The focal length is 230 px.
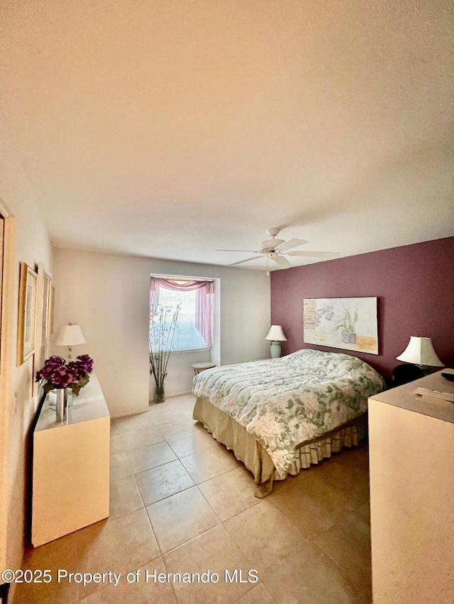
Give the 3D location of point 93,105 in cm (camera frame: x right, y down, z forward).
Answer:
(-55, -81, 97)

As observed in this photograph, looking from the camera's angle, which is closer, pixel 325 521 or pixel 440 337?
pixel 325 521

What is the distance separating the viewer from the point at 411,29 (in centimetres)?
70

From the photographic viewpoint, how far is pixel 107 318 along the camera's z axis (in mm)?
3510

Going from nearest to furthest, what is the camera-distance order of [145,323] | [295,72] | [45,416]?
1. [295,72]
2. [45,416]
3. [145,323]

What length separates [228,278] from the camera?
472 cm

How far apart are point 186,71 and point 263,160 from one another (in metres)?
0.61

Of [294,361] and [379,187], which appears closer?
[379,187]

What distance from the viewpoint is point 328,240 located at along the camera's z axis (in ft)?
9.48

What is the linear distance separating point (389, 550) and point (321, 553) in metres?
0.75

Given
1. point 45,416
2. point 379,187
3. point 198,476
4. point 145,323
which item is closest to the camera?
point 379,187

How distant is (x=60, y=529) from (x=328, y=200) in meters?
3.11

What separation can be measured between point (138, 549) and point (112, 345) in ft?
8.17

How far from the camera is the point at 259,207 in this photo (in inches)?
76.1

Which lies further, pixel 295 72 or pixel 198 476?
pixel 198 476

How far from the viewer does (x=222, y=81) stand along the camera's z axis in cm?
87

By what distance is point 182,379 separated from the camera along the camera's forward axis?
4469mm

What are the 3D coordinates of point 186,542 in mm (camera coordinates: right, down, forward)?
(-276, 1654, 1614)

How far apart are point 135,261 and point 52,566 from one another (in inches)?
128

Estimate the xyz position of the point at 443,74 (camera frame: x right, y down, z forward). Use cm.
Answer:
(77, -81, 83)

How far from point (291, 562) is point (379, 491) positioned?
922mm

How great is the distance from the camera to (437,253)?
9.21ft

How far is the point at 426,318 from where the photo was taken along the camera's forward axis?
2863mm
